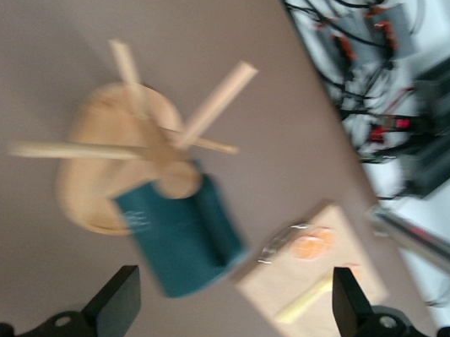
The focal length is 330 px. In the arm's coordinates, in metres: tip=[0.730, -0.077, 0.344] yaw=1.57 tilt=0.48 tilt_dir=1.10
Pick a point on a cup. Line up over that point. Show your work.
Cup: at (183, 239)
Where the gripper would land: (192, 215)
Gap right in the picture ≈ -0.007 m
Gap up in the picture ≈ -0.017 m
Picture right, in the arm's axes = (cos(yaw), sin(yaw)) = (cos(1.57), sin(1.57)) = (0.001, 1.000)
Picture up, in the arm's axes = (-sin(yaw), cos(yaw)) = (-1.000, 0.001)
Move = gap right × picture right + gap up × picture up = -0.007 × (0.001, 1.000) + (-0.017) × (-1.000, 0.001) = (0.017, -0.007) m
Target = tip + move = (0.730, -0.077) + (0.017, -0.007) = (0.747, -0.084) m
Length of the move = √(0.017² + (-0.007)²) = 0.018 m
Lined up to begin with (within 0.02 m)? 0.018 < 0.02, so yes
